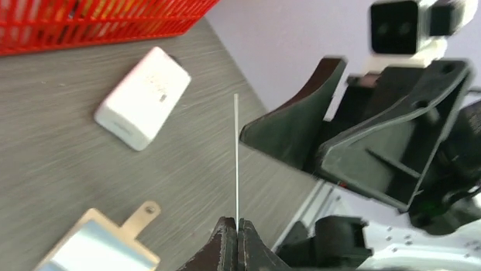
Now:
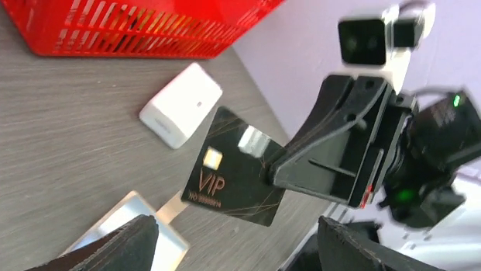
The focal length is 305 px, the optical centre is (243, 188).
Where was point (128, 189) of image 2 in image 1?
[86, 207]
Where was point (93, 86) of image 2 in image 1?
[36, 89]
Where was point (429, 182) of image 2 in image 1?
moved
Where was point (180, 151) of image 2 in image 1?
[145, 153]
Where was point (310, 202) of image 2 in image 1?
[294, 186]
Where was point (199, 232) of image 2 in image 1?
[170, 241]
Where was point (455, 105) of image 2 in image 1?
moved
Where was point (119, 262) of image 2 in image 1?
on the gripper
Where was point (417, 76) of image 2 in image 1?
hidden
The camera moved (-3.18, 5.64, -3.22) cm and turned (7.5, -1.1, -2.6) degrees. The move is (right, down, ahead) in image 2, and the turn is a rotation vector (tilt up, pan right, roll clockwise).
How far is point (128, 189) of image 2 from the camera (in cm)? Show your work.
In image 1: (86, 207)
Lens distortion: small
With the camera's turn undone = (86, 207) rotated by (-7.5, 1.1, 2.6) degrees = (89, 240)
Shift in y = 240 - 189 = 51 px
Pixels from centre = 240 - 188 = 52 px
Depth = (focal length * move down - pixels from centre * move ahead) / shift = (305 * 5.64 - 52 * (-3.22)) / 51 = (1720.2 - (-167.44)) / 51 = 1887.64 / 51 = 37.0 cm
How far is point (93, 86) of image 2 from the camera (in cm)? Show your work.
In image 1: (36, 89)
Lens distortion: small
With the camera's turn undone = (36, 89) rotated by (-7.5, 1.1, 2.6) degrees = (55, 124)
Shift in x = 55 - 93 = -38 px
Pixels from centre = 55 - 243 = -188 px
Depth = (focal length * move right - pixels from centre * move ahead) / shift = (305 * (-3.18) - (-188) * (-3.22)) / (-38) = (-969.9 - 605.36) / (-38) = -1575.26 / (-38) = 41.5 cm
